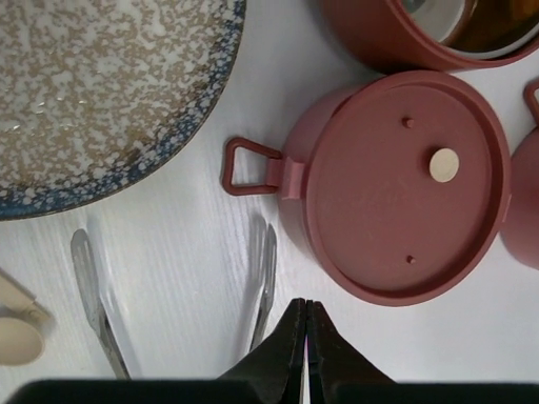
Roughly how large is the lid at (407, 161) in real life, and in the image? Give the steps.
Actual span: about 14.2 cm
Opposite edges: (407, 73), (407, 304)
Span in the image = 304 - 73 = 231 px
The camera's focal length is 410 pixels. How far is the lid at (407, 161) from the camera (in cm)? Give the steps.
Distance from the camera = focal length * actual span / span in the image = 410 * 14.2 / 231 = 25.2 cm
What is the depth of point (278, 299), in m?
0.317
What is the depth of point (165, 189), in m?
0.268
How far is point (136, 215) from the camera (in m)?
0.266
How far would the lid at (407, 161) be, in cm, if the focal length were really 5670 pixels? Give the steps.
Distance from the camera = focal length * actual span / span in the image = 5670 * 14.2 / 231 = 348.5 cm
